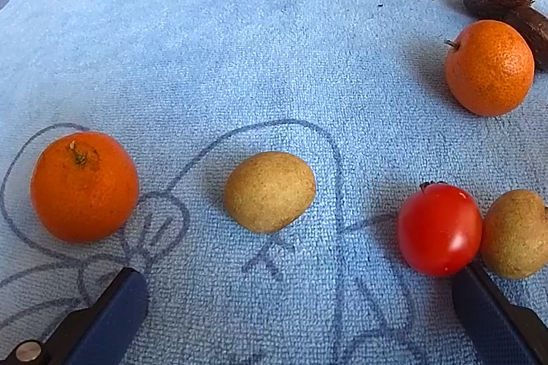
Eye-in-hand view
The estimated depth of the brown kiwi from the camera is 109 millimetres.
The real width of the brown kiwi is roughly 27 millimetres.
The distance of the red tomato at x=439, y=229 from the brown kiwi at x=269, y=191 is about 50 millimetres.
